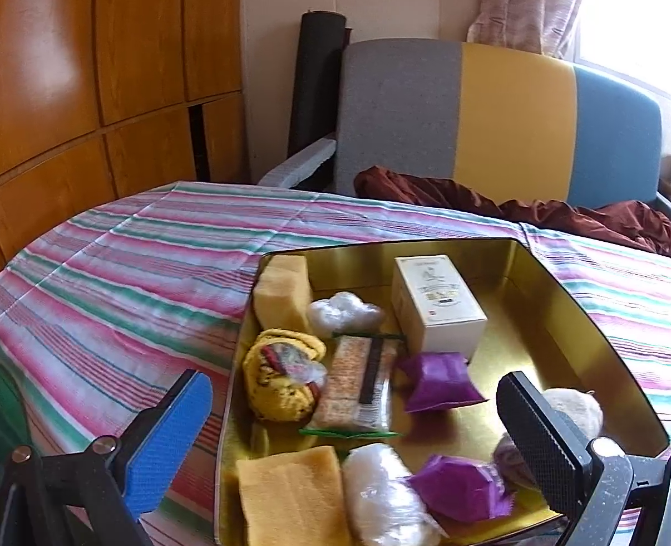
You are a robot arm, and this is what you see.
The surface at (502, 74) vs the surface at (248, 449): how much deeper into the scene is the first in centimeters? No need to be exact. Number only. Answer: 61
How far does the surface at (270, 118) lie from the point of view of this shot in centimeters? No need to be exact. Number only. Answer: 134
Taking depth into account, what's the distance between the surface at (248, 449) and the surface at (554, 433) in centimeters? No need to be exact. Number only. Answer: 19
Need to know the nearer one: the surface at (554, 433) or the surface at (486, 86). Answer: surface at (554, 433)
distance from the surface at (486, 86) to the surface at (431, 91) in centimeters? No need to be exact. Number only. Answer: 17
Depth to the surface at (400, 108), please. In centimeters, please. No need to be exact. Number only. Answer: 94
